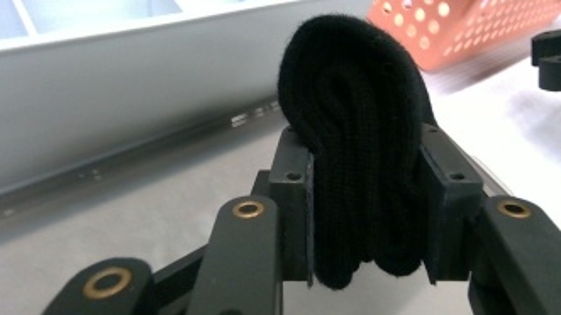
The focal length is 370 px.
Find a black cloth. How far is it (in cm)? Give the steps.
Pixel: (353, 95)
Edge pixels: (337, 16), (391, 273)
Size in the image = sqrt((391 - 337)^2 + (273 - 16)^2) = 263 px
Physical size: about 6.0 cm
Depth = focal length * physical size / size in the image = 370 * 6.0 / 263 = 8.4 cm
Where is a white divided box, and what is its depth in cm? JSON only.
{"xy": [66, 78], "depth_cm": 12.8}
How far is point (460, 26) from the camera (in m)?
0.265
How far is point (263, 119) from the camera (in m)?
0.221
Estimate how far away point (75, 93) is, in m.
0.135
